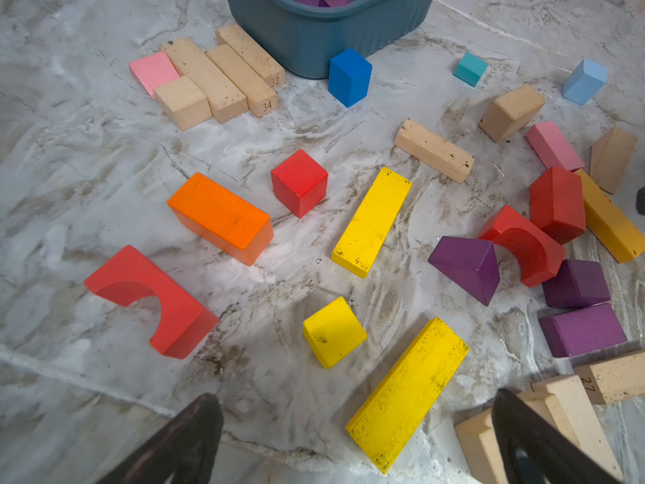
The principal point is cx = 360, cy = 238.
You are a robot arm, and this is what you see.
[request] From the gripper camera's point of view, where exactly is the yellow bar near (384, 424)? Please answer with x, y, z in millimetres using the axes x right, y down, z forward.
[reply] [15, 92, 154]
